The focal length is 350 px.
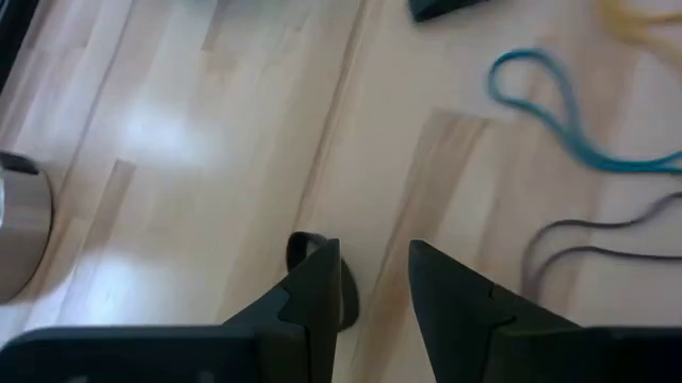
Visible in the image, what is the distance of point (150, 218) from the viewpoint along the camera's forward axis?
0.24 meters

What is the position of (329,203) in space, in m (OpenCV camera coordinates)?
(-0.008, 0.005, 0.195)

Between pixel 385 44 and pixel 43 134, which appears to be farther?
pixel 43 134

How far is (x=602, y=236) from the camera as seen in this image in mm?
150

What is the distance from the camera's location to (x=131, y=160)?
9.96 inches

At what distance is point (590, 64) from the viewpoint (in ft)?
0.54

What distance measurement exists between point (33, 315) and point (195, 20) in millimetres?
254

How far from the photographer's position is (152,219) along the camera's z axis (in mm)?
236

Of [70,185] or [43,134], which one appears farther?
[43,134]

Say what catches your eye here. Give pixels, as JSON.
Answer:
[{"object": "small dark band", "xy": [309, 250]}]

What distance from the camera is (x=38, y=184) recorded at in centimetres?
27.3

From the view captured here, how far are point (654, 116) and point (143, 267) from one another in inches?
11.70

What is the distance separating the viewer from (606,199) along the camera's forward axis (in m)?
0.15

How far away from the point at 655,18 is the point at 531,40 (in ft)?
0.17

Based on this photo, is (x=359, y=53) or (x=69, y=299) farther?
(x=69, y=299)

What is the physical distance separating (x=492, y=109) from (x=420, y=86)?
0.132 ft

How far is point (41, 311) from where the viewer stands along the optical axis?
256 millimetres

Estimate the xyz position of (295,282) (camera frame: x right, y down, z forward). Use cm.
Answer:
(-1.1, 1.9, 7.5)
